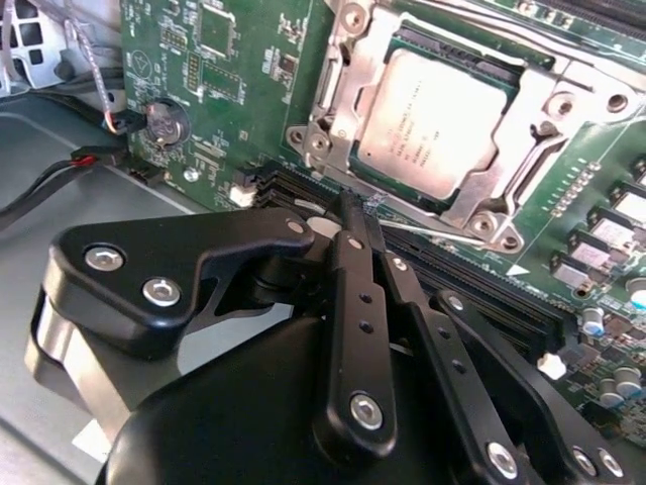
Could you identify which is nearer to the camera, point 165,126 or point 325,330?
point 325,330

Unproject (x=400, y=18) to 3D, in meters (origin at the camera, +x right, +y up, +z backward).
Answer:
(0.024, 0.068, -0.121)

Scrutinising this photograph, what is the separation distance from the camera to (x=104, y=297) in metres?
0.067

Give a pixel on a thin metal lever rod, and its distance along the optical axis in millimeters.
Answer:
[443, 235], 158 millimeters

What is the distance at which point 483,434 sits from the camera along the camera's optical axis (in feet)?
0.220

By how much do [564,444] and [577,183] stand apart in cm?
8.5

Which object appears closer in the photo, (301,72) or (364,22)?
(364,22)

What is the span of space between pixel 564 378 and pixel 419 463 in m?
0.136

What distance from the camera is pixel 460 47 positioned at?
4.86 inches

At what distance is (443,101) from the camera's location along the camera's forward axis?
12.7 centimetres

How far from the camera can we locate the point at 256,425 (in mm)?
62

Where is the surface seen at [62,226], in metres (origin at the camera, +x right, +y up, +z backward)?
(-0.123, 0.006, -0.187)

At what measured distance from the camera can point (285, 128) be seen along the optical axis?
6.62 inches

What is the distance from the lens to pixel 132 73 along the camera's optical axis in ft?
0.622

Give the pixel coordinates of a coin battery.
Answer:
(167,123)

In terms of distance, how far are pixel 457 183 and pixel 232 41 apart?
10.3 cm

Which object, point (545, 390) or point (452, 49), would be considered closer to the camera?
point (545, 390)

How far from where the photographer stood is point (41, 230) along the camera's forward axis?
0.182 metres

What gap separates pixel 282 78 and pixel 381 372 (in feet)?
0.409

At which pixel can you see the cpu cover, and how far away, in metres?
(341,96), 0.142 metres
